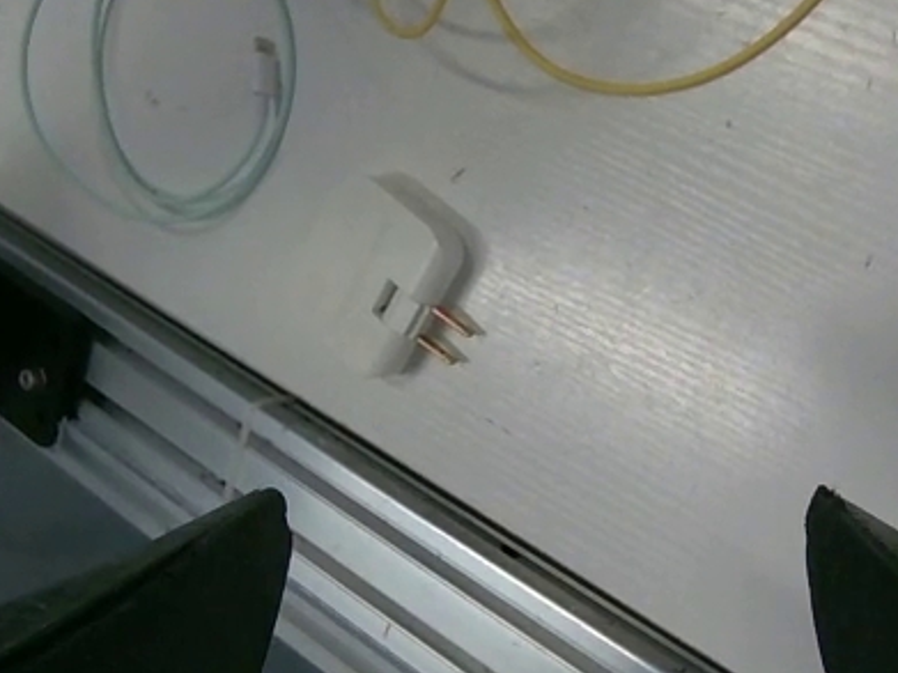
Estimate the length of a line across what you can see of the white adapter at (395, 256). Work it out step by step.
Actual span ≈ 6.5 cm
Edge pixels: (380, 176), (414, 357)
Apparent span = sqrt((414 - 380)^2 + (357 - 176)^2) = 184 px
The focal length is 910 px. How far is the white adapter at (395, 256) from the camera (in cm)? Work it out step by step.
Depth = focal length * actual span / apparent span = 910 * 6.5 / 184 = 32.1 cm
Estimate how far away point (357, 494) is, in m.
0.357
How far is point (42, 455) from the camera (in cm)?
45.1
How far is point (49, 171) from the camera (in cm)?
42.8
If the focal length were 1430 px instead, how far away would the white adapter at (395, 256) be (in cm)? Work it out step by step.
Depth = focal length * actual span / apparent span = 1430 * 6.5 / 184 = 50.5 cm
